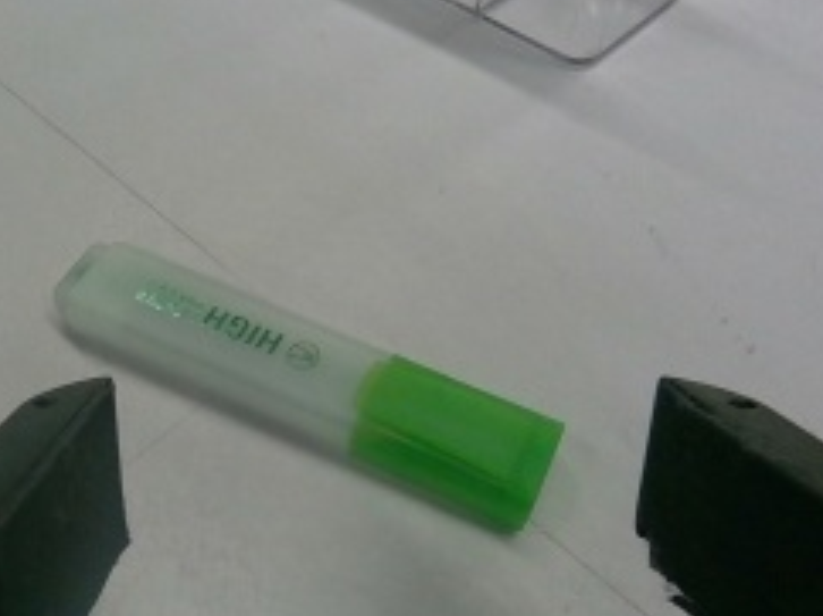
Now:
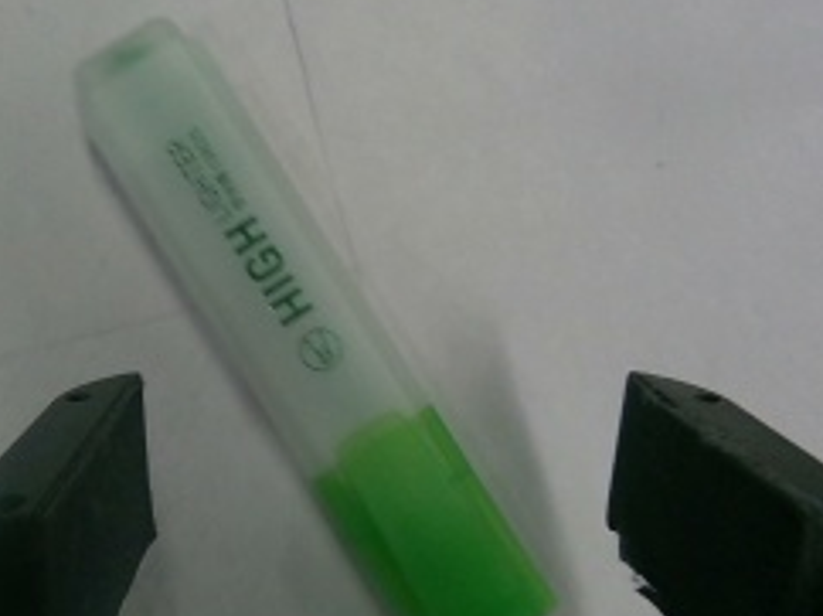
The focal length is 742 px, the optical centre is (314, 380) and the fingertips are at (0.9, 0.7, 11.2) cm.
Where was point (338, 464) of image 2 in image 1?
[361, 415]
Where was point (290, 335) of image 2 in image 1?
[277, 357]
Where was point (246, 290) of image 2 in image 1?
[232, 347]
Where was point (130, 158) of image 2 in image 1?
[112, 315]
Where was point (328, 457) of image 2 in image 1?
[348, 415]
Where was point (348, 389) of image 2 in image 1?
[338, 369]
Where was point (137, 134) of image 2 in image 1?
[111, 300]
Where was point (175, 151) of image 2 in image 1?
[142, 297]
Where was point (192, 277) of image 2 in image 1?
[188, 360]
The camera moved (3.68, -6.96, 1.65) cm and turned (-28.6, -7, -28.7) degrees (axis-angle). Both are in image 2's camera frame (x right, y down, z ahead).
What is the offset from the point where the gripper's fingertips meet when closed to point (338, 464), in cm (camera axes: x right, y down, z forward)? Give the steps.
Match in image 1: (361, 415)
Lens distortion: small
Corrected for the turn = (361, 415) rotated by (28.6, 7, 28.7) degrees = (535, 81)
Parallax in y = 81 - 464 = -383 px
Pixels from centre = 81 - 380 = -299 px
Depth = (focal length * move down - pixels from centre * move ahead) / parallax = (742 * (-6.96) - (-299) * 1.65) / (-383) = (-5164.32 - (-493.35)) / (-383) = -4670.97 / (-383) = 12.2 cm
Right of the camera = (x - centre x) * depth / focal length = (338 - 314) * 12.2 / 742 = 0.4 cm
Down from the camera = (y - centre y) * depth / focal length = (464 - 380) * 12.2 / 742 = 1.4 cm
From the fingertips = (right, down, depth) - fingertips = (0.4, 1.4, 12.2) - (0.9, 0.7, 11.2) = (-0.5, 0.7, 1.0) cm
If I closed now, would that point be between the fingertips? maybe
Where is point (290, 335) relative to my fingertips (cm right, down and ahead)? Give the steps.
Match in image 1: (277, 357)
Lens distortion: small
Corrected for the turn = (277, 357) rotated by (28.6, 7, 28.7) degrees = (488, -32)
Parallax in y = -32 - 335 = -367 px
Pixels from centre = -32 - 380 = -412 px
Depth = (focal length * move down - pixels from centre * move ahead) / parallax = (742 * (-6.96) - (-412) * 1.65) / (-367) = (-5164.32 - (-679.8)) / (-367) = -4484.52 / (-367) = 12.2 cm
Right of the camera = (x - centre x) * depth / focal length = (290 - 314) * 12.2 / 742 = -0.4 cm
Down from the camera = (y - centre y) * depth / focal length = (335 - 380) * 12.2 / 742 = -0.7 cm
From the fingertips = (right, down, depth) - fingertips = (-0.4, -0.7, 12.2) - (0.9, 0.7, 11.2) = (-1.3, -1.4, 1.0) cm
If I closed now, would that point be between the fingertips? maybe
